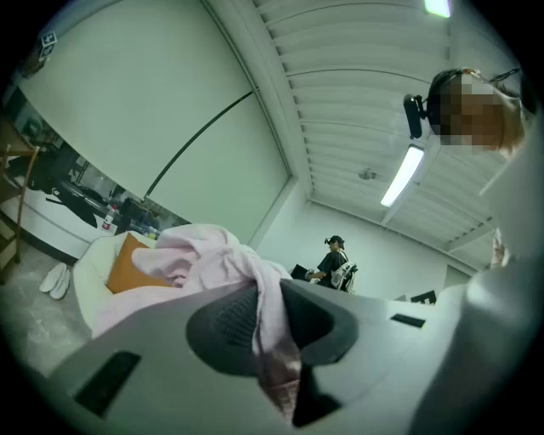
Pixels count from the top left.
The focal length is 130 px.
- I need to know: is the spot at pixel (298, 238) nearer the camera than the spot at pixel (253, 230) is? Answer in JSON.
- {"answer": false}
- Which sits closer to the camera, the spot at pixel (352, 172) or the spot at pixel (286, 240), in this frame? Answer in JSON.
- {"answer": "spot at pixel (352, 172)"}
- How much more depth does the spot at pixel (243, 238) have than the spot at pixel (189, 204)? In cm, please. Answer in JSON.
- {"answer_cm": 88}
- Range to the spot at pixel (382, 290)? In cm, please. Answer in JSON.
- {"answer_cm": 196}
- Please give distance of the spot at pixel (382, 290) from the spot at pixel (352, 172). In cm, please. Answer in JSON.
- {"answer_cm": 251}
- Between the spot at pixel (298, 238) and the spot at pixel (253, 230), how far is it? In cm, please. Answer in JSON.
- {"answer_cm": 122}
